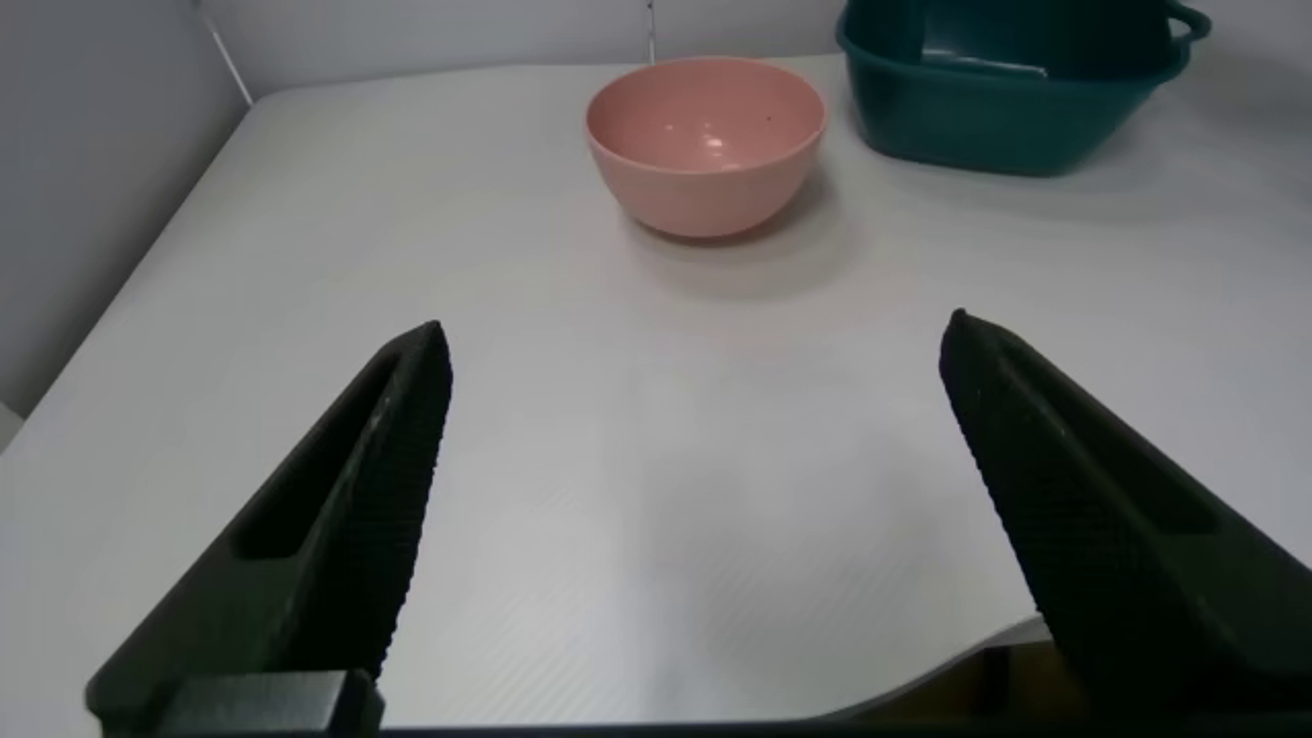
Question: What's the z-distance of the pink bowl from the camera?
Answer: 0.47 m

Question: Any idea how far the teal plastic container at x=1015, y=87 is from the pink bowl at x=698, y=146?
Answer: 0.20 m

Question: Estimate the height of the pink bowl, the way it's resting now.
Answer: 0.07 m

